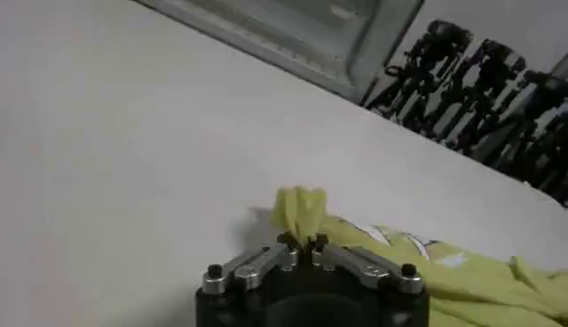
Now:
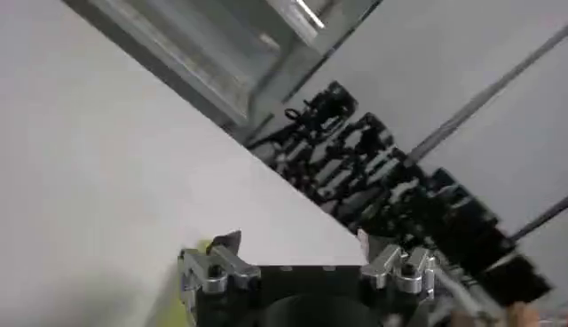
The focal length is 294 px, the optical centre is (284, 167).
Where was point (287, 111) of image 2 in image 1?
[387, 69]
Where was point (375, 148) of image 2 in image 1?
[502, 79]
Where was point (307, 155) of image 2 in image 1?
[421, 108]
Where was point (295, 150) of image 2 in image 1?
[406, 106]
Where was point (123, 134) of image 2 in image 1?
[279, 118]
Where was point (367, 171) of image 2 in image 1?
[495, 108]
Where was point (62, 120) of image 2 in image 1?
[242, 116]
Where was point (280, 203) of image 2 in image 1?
[417, 153]
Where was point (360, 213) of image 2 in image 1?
[498, 157]
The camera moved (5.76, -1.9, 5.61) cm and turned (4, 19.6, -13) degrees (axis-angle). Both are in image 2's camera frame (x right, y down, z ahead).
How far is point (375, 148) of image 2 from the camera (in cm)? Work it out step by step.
Match in image 1: (502, 79)
Lens distortion: small
With the camera's turn undone = (502, 79) rotated by (-4, -19.6, 13) degrees = (382, 145)
Parallax in x = 382 - 375 = 7 px, too small to triangulate
Estimated depth ≈ 135.0 cm
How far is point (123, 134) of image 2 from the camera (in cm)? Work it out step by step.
Match in image 1: (279, 118)
Lens distortion: small
With the camera's turn undone = (279, 118) rotated by (-4, -19.6, 13) degrees = (185, 125)
Parallax in x = 185 - 123 = 62 px
Pixels from centre = 185 - 284 = -99 px
Depth = (focal length × move right - pixels from centre × move ahead) / parallax = (294 × 5.76 - (-99) × 5.61) / 62 = (1693.44 - (-555.39)) / 62 = 2248.83 / 62 = 36.3 cm
